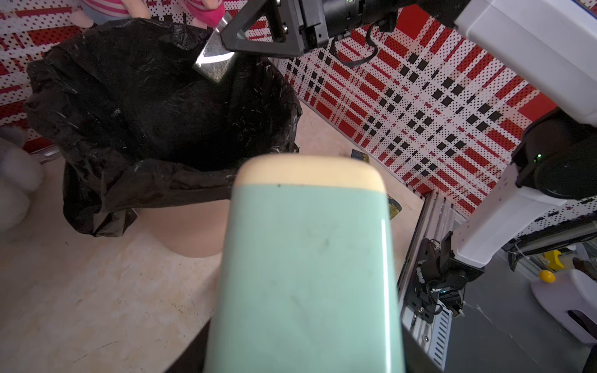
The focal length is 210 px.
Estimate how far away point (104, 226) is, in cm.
21.2
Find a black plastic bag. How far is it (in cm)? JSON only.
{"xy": [156, 135], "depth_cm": 32.9}
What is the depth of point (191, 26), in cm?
27.6
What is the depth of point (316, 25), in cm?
20.5
